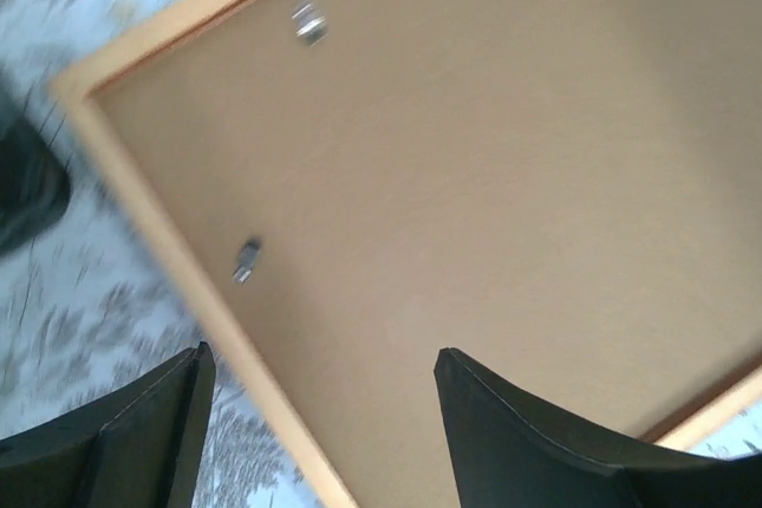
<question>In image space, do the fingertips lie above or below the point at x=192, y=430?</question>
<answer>Above</answer>
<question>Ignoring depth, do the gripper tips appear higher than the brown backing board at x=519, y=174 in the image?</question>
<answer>No</answer>
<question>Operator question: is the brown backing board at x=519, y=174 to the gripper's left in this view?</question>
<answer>No</answer>
